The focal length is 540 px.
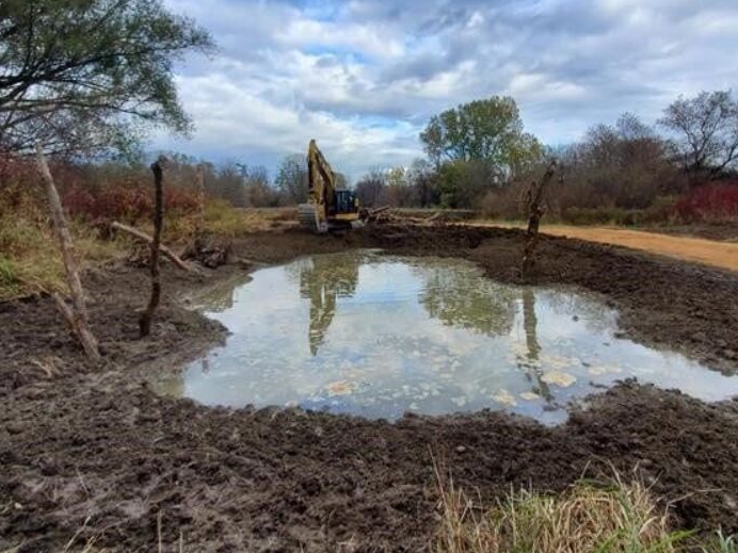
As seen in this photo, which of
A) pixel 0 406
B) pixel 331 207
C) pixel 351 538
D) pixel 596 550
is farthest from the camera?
pixel 331 207

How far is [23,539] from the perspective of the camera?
3020 millimetres

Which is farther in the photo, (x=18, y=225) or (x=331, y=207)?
(x=331, y=207)

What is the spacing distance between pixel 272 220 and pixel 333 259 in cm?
973

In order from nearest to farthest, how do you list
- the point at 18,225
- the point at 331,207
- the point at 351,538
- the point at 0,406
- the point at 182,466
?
1. the point at 351,538
2. the point at 182,466
3. the point at 0,406
4. the point at 18,225
5. the point at 331,207

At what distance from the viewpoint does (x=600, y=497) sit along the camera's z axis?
240 centimetres

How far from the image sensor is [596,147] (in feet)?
114

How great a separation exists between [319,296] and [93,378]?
5830mm

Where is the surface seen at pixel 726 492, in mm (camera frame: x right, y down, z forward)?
(2308, 1389, 3520)

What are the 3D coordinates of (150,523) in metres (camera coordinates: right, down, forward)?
(-1.23, 1.39, 3.19)

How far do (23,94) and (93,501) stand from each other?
16263 millimetres

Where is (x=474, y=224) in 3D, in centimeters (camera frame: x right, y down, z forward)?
(531, -266, 2708)

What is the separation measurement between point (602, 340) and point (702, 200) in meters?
20.3

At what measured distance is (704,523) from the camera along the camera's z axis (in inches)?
126

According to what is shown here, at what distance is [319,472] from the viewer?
3782 millimetres

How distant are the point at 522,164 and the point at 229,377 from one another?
3777 centimetres

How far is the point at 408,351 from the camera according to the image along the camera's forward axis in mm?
7226

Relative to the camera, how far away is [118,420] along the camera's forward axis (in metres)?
4.61

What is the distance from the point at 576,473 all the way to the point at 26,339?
606cm

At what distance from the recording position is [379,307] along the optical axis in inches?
401

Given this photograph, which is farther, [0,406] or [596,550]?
[0,406]

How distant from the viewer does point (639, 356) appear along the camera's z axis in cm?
692

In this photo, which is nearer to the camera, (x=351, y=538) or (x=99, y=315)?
(x=351, y=538)
